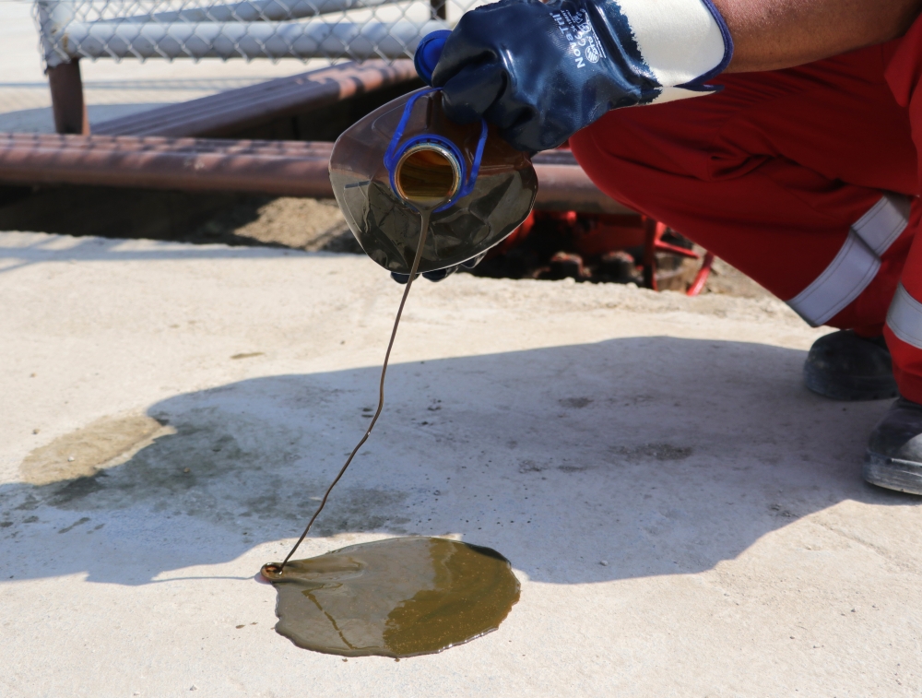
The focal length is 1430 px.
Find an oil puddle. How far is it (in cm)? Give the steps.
Location: (393, 597)
Endpoints: (277, 605), (518, 588)
Size in the image = sqrt((518 - 277)^2 + (605 - 588)^2) = 242 px
Real size ≈ 20.2 cm
Distance from the camera = focal length * real size / size in the image = 1430 * 20.2 / 242 = 119.4 cm
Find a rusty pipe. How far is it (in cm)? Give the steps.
Location: (262, 100)
Endpoints: (93, 131), (414, 70)
Size in the image = sqrt((414 - 93)^2 + (131 - 70)^2) = 327 px
Real size ≈ 61.2 cm
Distance from the camera = focal length * real size / size in the image = 1430 * 61.2 / 327 = 267.6 cm
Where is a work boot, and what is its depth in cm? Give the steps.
Location: (850, 367)
Endpoints: (806, 360), (892, 375)
Size in the image = sqrt((892 - 806)^2 + (375 - 360)^2) = 87 px
Real size ≈ 9.1 cm
Distance from the camera = focal length * real size / size in the image = 1430 * 9.1 / 87 = 149.6 cm
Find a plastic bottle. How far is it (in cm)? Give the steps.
Location: (431, 182)
Endpoints: (330, 163), (531, 206)
Size in the image = sqrt((531 - 330)^2 + (206 - 163)^2) = 206 px
Real size ≈ 17.5 cm
Distance from the camera = focal length * real size / size in the image = 1430 * 17.5 / 206 = 121.5 cm
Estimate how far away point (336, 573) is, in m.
1.22
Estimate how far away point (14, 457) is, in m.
1.41
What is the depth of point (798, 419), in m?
1.46
